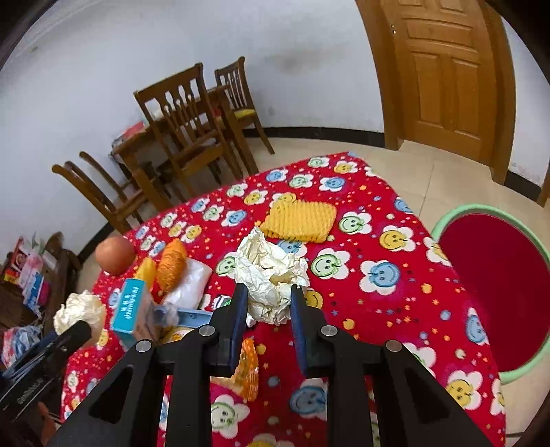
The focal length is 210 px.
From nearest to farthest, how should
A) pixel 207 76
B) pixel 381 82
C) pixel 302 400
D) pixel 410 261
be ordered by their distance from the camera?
pixel 302 400
pixel 410 261
pixel 381 82
pixel 207 76

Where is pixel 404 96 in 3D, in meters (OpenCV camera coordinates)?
(0.991, -1.028, 1.073)

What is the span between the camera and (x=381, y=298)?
0.15 meters

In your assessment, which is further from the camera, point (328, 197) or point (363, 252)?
point (328, 197)

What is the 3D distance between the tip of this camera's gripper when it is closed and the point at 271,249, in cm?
2.9

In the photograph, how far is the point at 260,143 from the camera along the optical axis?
207.1 cm

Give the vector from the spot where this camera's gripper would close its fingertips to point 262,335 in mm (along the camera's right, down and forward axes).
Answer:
(-8, 47, 35)

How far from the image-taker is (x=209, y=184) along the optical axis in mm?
1745

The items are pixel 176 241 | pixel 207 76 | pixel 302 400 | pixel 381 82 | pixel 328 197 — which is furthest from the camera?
pixel 207 76

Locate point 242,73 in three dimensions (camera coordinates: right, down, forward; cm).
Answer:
(-21.1, -124.9, 127.7)

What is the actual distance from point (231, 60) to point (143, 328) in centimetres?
234.7

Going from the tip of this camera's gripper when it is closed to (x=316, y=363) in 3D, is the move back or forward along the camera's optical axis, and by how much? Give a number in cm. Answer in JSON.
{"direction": "back", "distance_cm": 6.6}

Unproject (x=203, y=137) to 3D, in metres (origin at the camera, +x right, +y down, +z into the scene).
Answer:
(-0.384, -0.561, 1.085)

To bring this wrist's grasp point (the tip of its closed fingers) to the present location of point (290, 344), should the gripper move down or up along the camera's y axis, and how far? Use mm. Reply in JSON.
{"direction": "down", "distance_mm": 50}

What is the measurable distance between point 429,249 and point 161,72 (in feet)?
8.83

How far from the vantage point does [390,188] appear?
9.35 inches

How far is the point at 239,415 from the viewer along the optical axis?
4.60 inches

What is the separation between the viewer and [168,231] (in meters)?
0.34

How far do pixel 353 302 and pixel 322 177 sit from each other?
20.0 centimetres

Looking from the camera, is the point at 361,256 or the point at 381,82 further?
the point at 381,82

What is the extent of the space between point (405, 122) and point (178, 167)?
5.373 feet

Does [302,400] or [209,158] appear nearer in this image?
[302,400]

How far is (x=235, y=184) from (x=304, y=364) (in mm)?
342

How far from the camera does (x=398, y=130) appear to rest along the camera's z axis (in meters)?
1.21

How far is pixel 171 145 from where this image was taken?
1.02 meters

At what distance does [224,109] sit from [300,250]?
131.8cm

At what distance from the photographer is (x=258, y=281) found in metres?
0.12
